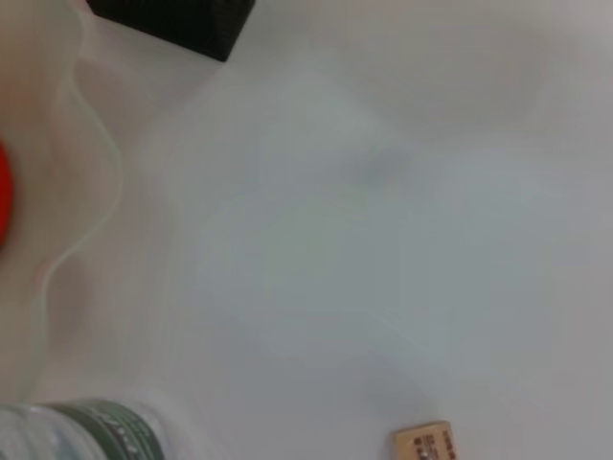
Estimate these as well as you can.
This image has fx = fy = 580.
**I need the actual distance from the spot at (108, 317) to the spot at (163, 95), not the on-screen one.
A: 185 mm
B: 106 mm
C: 570 mm
D: 325 mm**
B

**What's the depth to the spot at (163, 95)?
A: 577 mm
B: 276 mm**
B

**What's the as-the-crow-flies distance from the spot at (60, 168) to the spot at (113, 132)?
A: 17 mm
B: 29 mm**
B

**how about the spot at (108, 317), is it farther than 600 mm from the camera
A: Yes
B: No**
B

**Give me the depth of the spot at (290, 356).
A: 417 mm
B: 713 mm
C: 143 mm
D: 244 mm**
D

